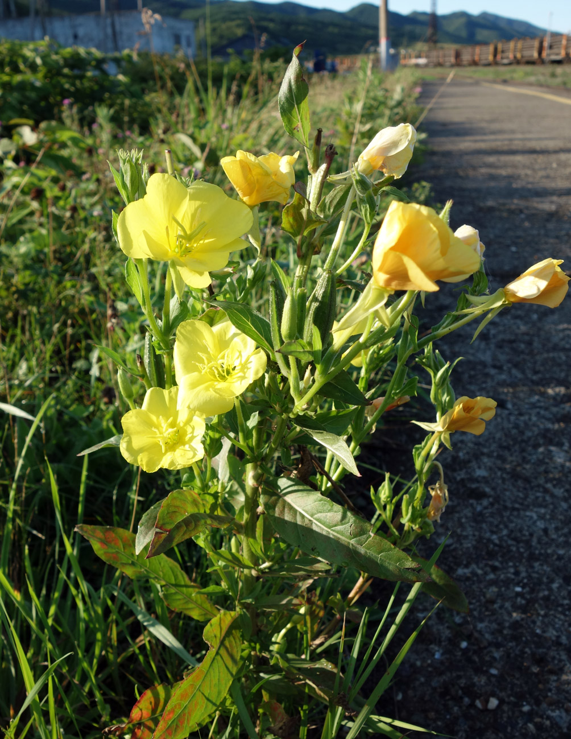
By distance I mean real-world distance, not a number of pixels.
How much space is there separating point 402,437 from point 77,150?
2.94 m

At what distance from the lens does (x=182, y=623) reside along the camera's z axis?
1268mm

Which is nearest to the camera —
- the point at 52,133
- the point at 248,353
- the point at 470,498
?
the point at 248,353

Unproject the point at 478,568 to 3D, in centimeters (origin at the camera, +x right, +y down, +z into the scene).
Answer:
(50, 51, 145)

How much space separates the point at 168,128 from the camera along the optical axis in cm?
352

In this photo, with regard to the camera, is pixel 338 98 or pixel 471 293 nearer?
pixel 471 293

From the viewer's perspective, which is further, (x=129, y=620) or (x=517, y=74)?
(x=517, y=74)

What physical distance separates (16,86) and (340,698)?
4951 mm

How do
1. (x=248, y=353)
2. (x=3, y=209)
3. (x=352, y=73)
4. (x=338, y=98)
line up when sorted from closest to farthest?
1. (x=248, y=353)
2. (x=3, y=209)
3. (x=338, y=98)
4. (x=352, y=73)

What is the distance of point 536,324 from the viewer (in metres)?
2.68

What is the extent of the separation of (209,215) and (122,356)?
106cm

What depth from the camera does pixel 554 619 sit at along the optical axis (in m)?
1.31

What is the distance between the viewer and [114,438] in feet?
2.58

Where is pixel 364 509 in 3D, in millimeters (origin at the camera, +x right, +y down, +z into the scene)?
(231, 409, 1642)

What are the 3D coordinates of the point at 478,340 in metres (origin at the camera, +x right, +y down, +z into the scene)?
(0.87, -0.13, 2.55)

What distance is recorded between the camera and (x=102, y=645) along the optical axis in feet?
3.75

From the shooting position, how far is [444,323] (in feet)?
2.33

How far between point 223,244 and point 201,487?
374 mm

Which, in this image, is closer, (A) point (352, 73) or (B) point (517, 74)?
(A) point (352, 73)

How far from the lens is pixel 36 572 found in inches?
52.2

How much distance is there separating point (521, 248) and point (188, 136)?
6.79ft

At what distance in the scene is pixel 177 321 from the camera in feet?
2.45

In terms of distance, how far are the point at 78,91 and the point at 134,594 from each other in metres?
4.79
